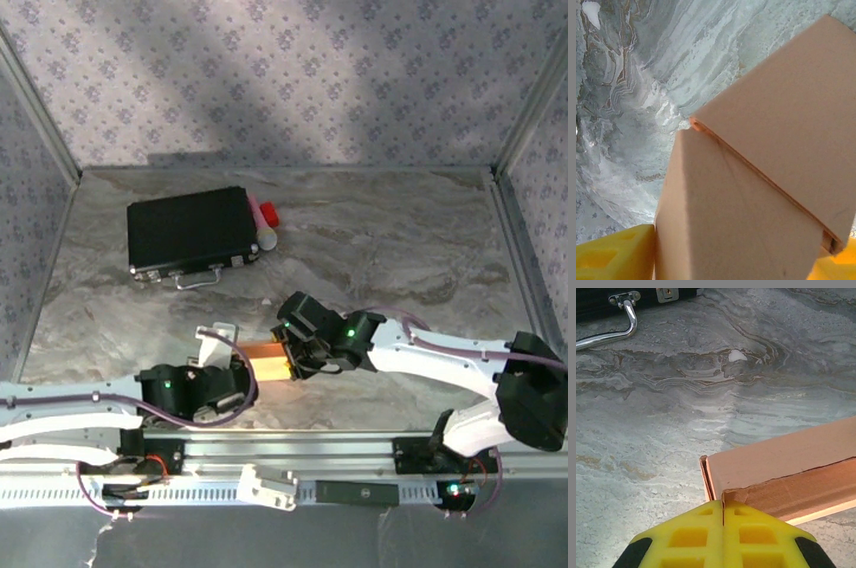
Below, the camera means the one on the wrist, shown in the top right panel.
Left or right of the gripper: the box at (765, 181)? Right, I think.
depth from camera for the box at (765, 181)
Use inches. It's 2.5 in away.
